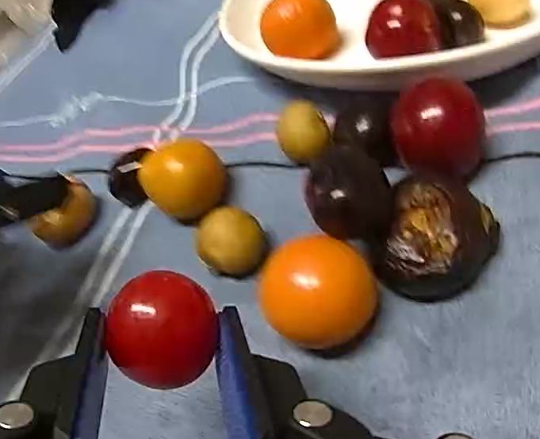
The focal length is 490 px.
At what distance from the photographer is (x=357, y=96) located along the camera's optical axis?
0.808ft

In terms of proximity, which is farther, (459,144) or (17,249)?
(17,249)

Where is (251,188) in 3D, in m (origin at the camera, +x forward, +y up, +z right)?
(0.233, 0.015, -0.009)

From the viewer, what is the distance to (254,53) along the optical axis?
0.25 m

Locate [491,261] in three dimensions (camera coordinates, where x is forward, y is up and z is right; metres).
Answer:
(0.160, -0.015, 0.079)

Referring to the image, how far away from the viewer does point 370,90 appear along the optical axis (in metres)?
0.23

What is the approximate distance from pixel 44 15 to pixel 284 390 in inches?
49.99

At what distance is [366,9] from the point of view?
300 mm

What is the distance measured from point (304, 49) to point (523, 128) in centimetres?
12.8

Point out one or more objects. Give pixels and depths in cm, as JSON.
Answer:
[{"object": "red round fruit", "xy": [162, 329], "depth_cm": 10.8}]

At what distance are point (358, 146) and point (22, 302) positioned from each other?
7.40 inches

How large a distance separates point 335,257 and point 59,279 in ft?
0.52

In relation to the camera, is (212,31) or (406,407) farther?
(212,31)

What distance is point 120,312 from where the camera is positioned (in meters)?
0.11

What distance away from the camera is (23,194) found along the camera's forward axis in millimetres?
190

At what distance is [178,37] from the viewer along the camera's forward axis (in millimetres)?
384

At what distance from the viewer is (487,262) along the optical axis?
16.1cm

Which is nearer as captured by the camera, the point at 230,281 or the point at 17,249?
the point at 230,281
